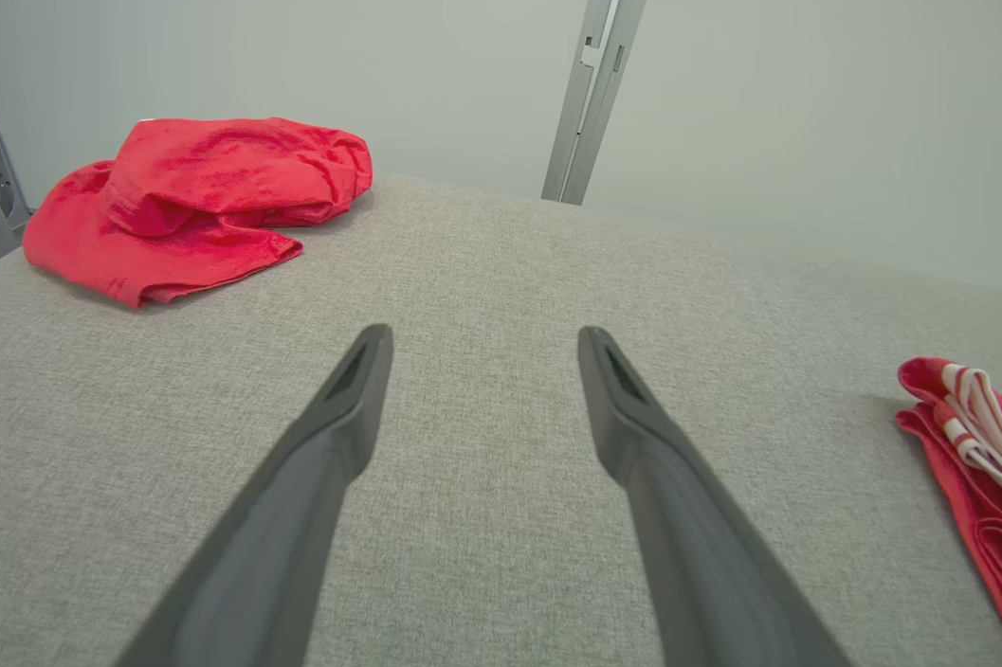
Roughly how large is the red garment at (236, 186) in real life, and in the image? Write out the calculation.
True span ≈ 24.9 cm
Endpoints: (25, 251), (366, 147)
Span in pixels = √((366 − 25)² + (251 − 147)²) = 357 px
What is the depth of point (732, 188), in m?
0.771
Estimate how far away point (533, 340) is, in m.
0.279
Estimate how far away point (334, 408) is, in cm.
8.0
